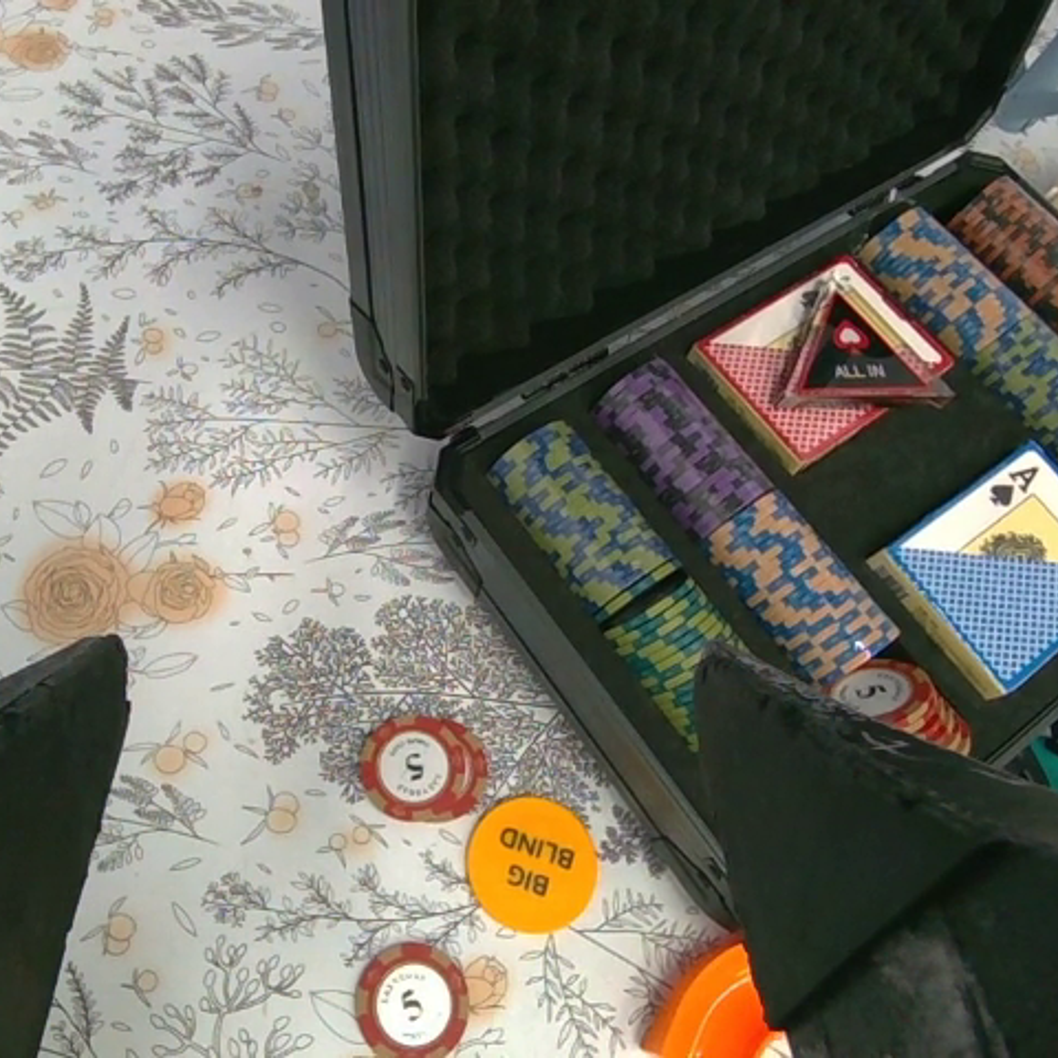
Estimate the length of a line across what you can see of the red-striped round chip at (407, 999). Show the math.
Actual span ≈ 3.9 cm
Opposite edges: (355, 999), (466, 999)
Span in the image = 466 − 355 = 111 px
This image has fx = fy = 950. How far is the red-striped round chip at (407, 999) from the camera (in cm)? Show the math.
Distance from the camera = focal length × actual span / span in the image = 950 × 3.9 / 111 = 33.4 cm
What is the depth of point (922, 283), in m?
0.40
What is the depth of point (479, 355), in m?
0.36
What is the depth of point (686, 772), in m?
0.32
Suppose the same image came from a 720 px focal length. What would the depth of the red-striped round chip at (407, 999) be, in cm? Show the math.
Distance from the camera = focal length × actual span / span in the image = 720 × 3.9 / 111 = 25.3 cm
